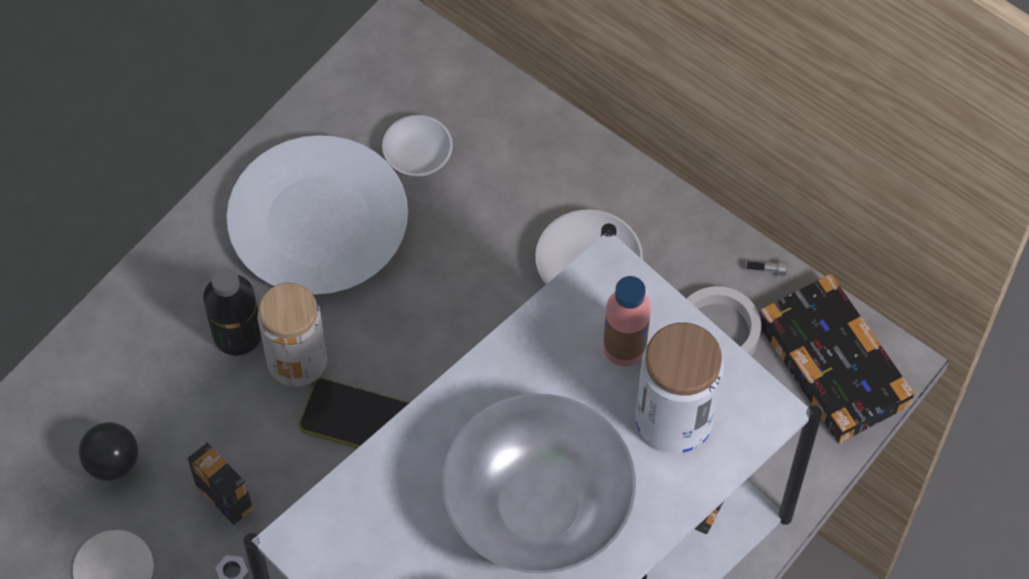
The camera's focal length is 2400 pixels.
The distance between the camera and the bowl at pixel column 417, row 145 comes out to 2.91 m.
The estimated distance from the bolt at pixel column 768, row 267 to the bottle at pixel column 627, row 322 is 0.49 m.
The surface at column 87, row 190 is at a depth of 3.88 m.
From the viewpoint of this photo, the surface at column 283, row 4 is 4.05 m away.
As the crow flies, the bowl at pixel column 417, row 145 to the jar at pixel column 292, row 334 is 0.37 m.
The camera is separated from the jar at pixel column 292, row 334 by 2.65 m.
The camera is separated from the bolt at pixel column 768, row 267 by 2.83 m.
